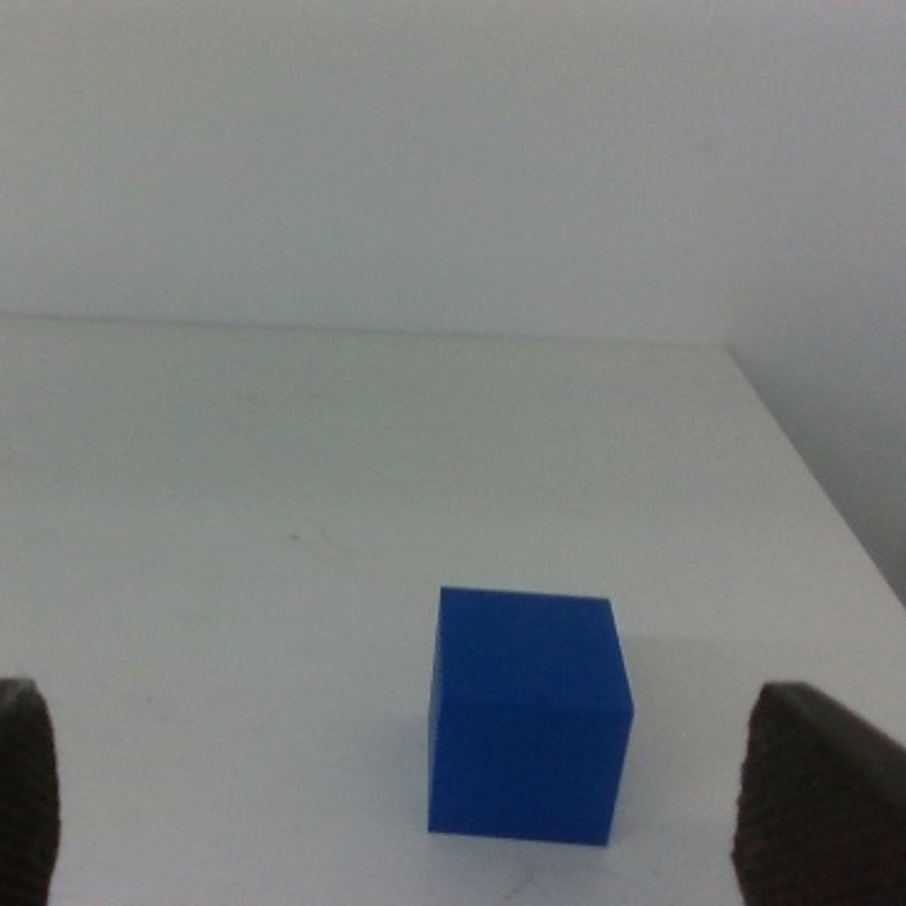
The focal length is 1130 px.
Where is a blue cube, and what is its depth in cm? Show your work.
Position in the image: (527, 713)
Edges: (521, 838), (540, 595)
Apparent span = sqrt((540 - 521)^2 + (838 - 595)^2) = 244 px
Physical span ≈ 6.7 cm
Distance from the camera = focal length * physical span / apparent span = 1130 * 6.7 / 244 = 31.0 cm
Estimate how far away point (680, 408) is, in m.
0.570
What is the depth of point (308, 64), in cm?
58.7
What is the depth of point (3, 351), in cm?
60.5
